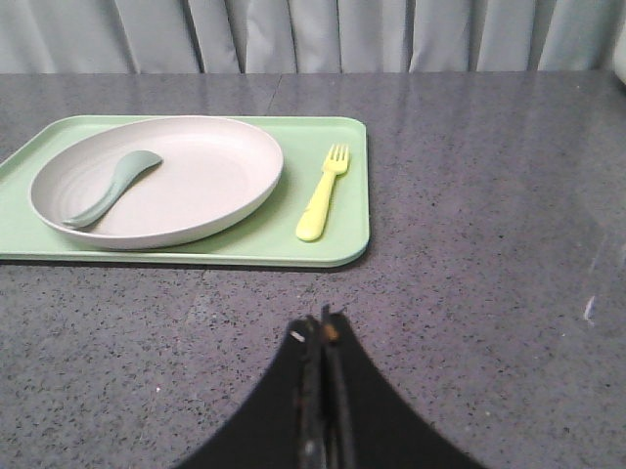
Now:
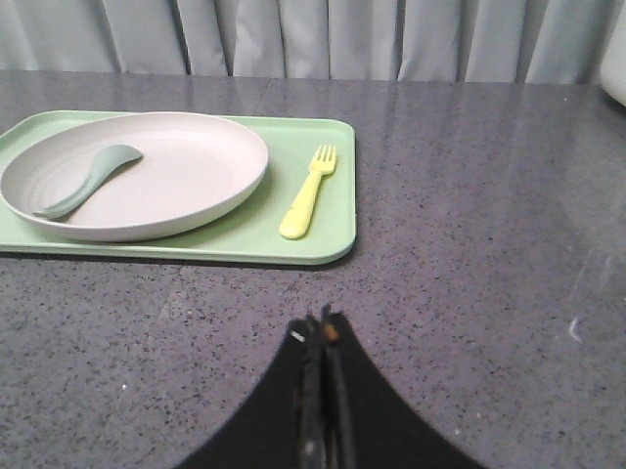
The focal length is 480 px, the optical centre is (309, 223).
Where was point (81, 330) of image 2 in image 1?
[115, 336]
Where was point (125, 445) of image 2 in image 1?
[163, 444]
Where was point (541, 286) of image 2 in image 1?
[550, 284]
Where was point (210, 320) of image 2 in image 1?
[234, 324]
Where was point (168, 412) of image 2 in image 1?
[200, 413]
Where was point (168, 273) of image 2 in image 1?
[192, 277]
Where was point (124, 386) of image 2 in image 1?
[158, 389]
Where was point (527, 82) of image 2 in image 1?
[539, 70]
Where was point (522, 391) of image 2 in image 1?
[530, 388]
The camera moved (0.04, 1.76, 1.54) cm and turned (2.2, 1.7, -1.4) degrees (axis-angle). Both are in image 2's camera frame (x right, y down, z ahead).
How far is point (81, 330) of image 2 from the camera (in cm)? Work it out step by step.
In image 1: (115, 336)
Lens distortion: small
With the camera's turn undone = (115, 336) rotated by (-2.2, -1.7, 1.4) degrees = (93, 352)
Parallax in y = 352 - 330 = 22 px
Pixels from centre = 352 - 223 = 129 px
Depth = (focal length · move down - pixels from centre · move ahead) / parallax = (480 · 1.76 - 129 · 1.54) / 22 = (844.8 - 198.66) / 22 = 646.14 / 22 = 29.4 cm
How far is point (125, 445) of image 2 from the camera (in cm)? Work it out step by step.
In image 1: (163, 444)
Lens distortion: small
With the camera's turn undone = (163, 444) rotated by (-2.2, -1.7, 1.4) degrees = (139, 465)
Parallax in y = 465 - 445 = 20 px
Pixels from centre = 465 - 223 = 242 px
Depth = (focal length · move down - pixels from centre · move ahead) / parallax = (480 · 1.76 - 242 · 1.54) / 20 = (844.8 - 372.68) / 20 = 472.12 / 20 = 23.6 cm
